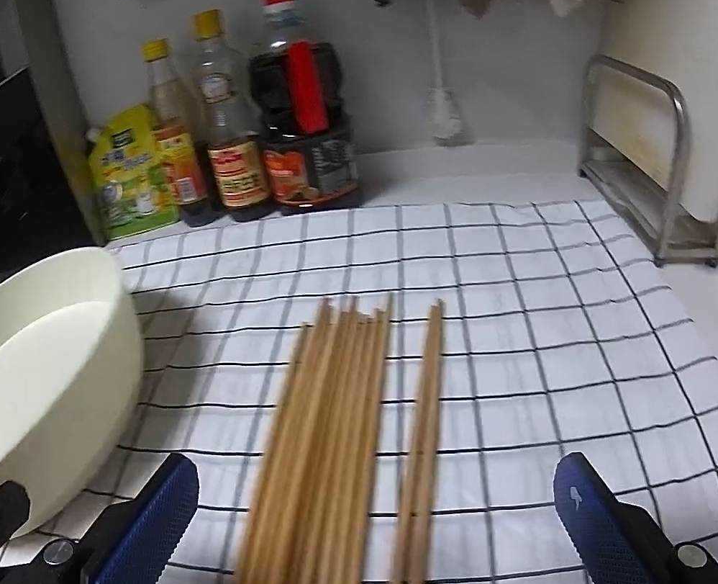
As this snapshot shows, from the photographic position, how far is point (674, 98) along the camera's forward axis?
0.264 m

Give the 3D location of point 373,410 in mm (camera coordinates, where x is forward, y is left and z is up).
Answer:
(263, -9, -72)

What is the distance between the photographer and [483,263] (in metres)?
0.367

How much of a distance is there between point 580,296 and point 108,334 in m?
0.337

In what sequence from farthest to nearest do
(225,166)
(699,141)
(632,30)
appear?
(225,166) > (632,30) > (699,141)

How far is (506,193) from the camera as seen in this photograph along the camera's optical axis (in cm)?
49.1

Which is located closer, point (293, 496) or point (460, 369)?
point (293, 496)

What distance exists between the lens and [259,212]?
0.512 metres

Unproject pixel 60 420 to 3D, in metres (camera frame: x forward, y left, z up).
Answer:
(0.205, 0.173, -0.067)

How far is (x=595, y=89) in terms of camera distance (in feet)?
1.417

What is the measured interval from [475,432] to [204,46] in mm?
457

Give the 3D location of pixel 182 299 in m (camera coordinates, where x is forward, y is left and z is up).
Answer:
(0.403, 0.170, -0.004)

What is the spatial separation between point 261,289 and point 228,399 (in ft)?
0.417

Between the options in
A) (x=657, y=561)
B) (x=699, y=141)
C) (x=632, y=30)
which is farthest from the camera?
(x=632, y=30)

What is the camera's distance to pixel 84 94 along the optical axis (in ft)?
1.630

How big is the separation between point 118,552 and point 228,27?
0.542 m

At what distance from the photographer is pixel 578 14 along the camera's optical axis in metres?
0.401

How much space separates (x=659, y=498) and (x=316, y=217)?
1.247 feet

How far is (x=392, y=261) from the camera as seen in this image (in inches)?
15.38

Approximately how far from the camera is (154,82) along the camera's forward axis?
43.9cm

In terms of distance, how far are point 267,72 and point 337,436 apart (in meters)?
0.360

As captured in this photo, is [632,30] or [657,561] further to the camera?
[632,30]

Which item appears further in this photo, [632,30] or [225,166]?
[225,166]
